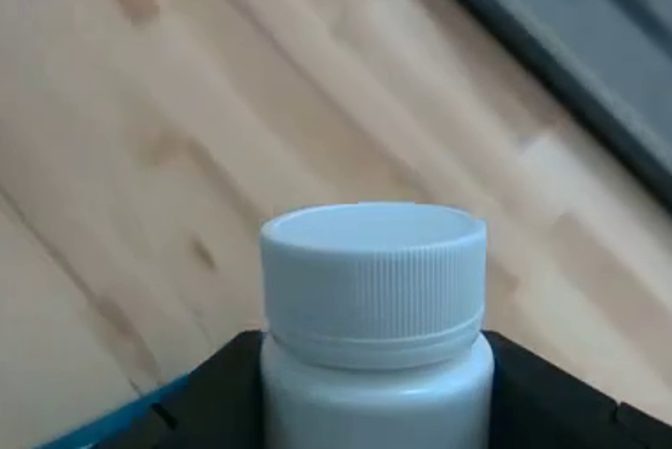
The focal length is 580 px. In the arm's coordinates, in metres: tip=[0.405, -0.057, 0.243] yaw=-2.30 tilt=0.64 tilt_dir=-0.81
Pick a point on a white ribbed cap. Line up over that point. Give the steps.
White ribbed cap: pixel (375, 265)
Spot straight below the gripper: (382, 361)
Error right in the image ≈ -0.006 m
Error up in the image ≈ 0.008 m
Image right, in the arm's axes = (cos(yaw), sin(yaw)) = (cos(-2.30), sin(-2.30)) = (-0.666, -0.746)
Image up, in the arm's axes = (-sin(yaw), cos(yaw)) = (0.746, -0.666)
Move = error right · image right + error up · image up = -0.006 · (-0.666, -0.746) + 0.008 · (0.746, -0.666) = (0.010, -0.001) m
Goal = tip + move = (0.405, -0.057) + (0.010, -0.001) = (0.415, -0.058) m
Distance to move = √(0.010² + (-0.001)²) = 0.010 m
Lined up already (within 0.02 m)? 0.010 < 0.02, so yes
